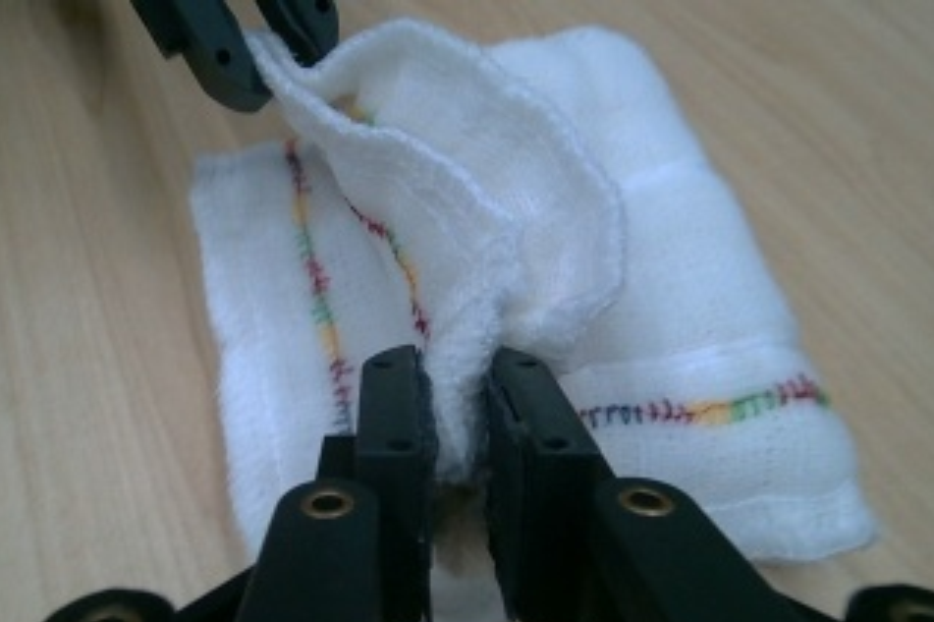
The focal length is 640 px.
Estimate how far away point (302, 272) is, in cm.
16.5
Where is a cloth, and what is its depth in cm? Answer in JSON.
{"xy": [490, 207], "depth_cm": 10.2}
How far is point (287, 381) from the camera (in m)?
0.148
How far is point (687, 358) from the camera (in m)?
0.114
